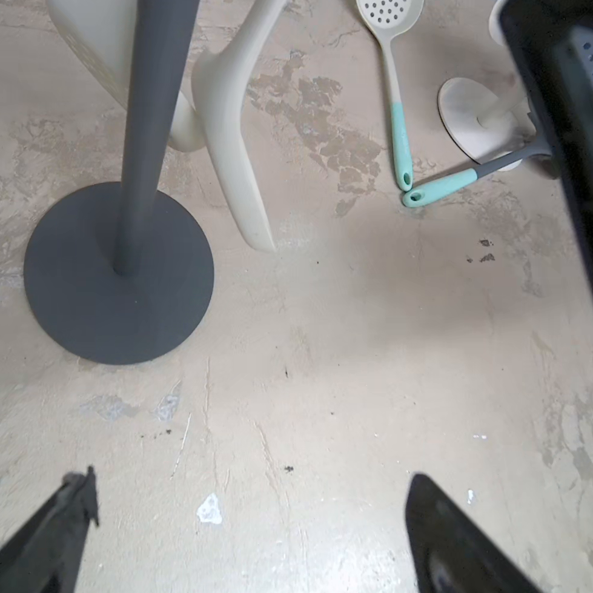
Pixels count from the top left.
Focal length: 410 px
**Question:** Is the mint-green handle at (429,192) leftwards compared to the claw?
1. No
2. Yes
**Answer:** 1

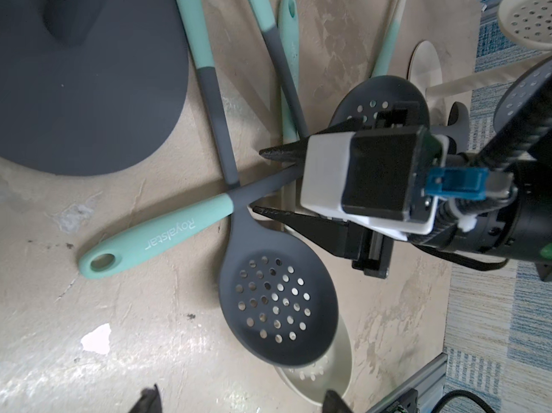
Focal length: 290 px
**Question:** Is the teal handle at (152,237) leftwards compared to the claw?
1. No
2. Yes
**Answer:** 2

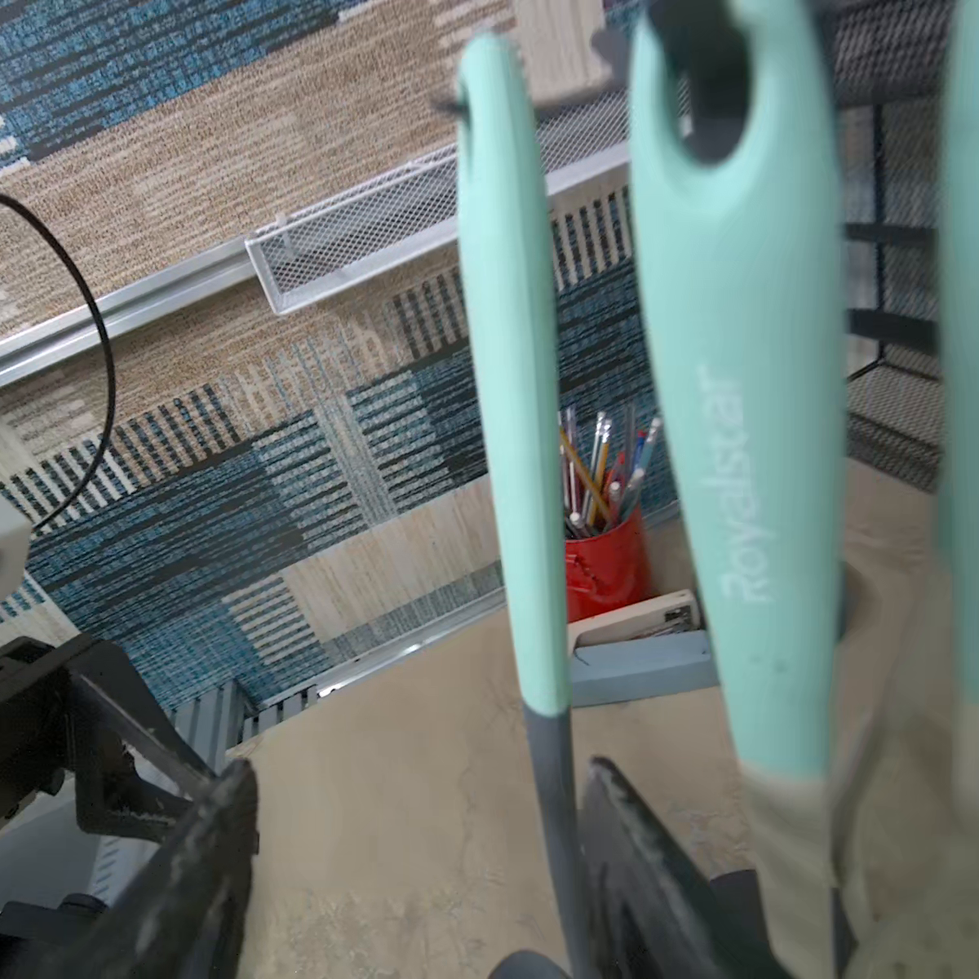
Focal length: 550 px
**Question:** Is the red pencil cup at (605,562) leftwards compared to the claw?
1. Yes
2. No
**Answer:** 2

